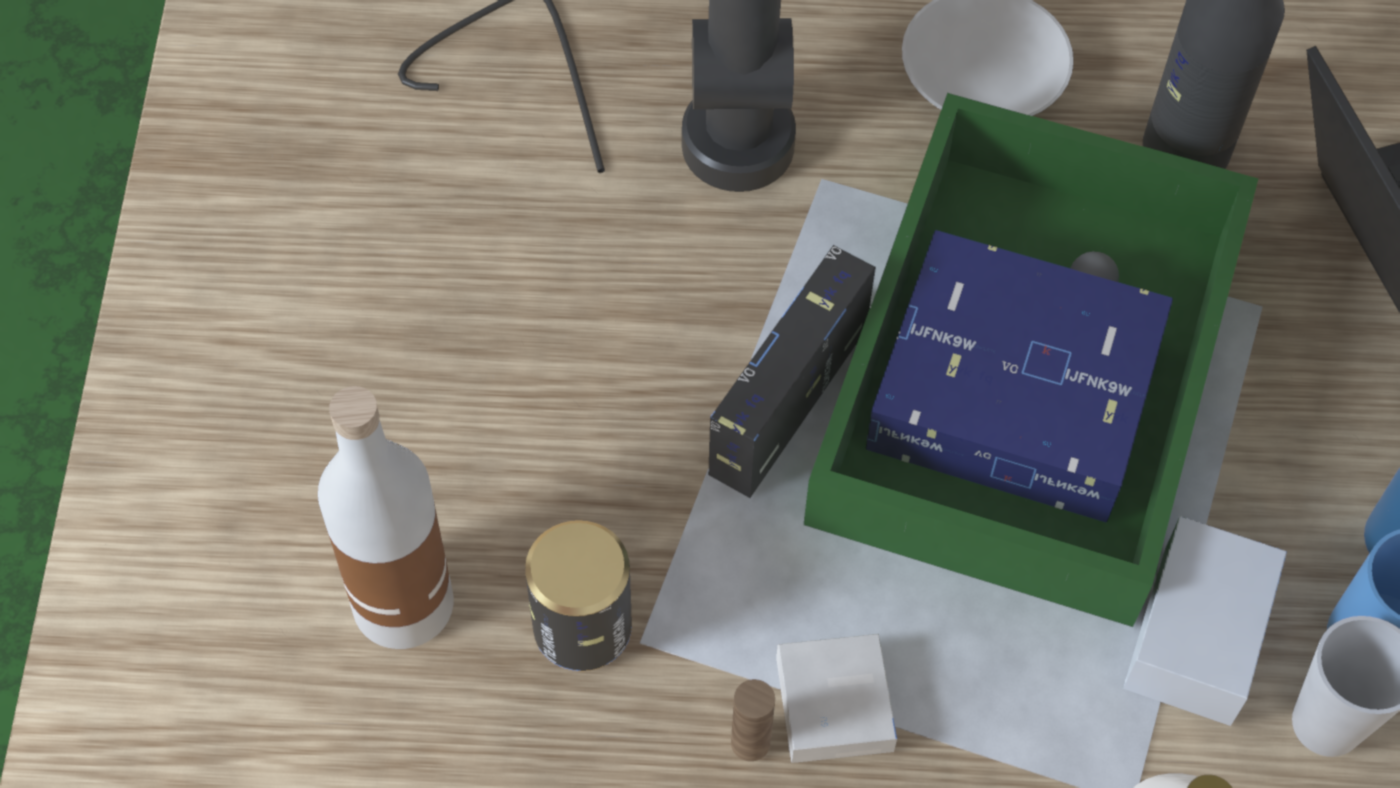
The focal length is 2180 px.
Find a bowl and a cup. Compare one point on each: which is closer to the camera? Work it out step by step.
Bowl: pixel (988, 53), depth ≈ 190.8 cm
Cup: pixel (1357, 677), depth ≈ 158.5 cm
Comparison: 158.5 < 190.8
Closer: cup
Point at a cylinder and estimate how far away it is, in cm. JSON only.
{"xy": [752, 719], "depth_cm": 151.5}
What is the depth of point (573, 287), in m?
1.787
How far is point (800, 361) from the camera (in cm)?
164.3
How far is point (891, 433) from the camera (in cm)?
167.4
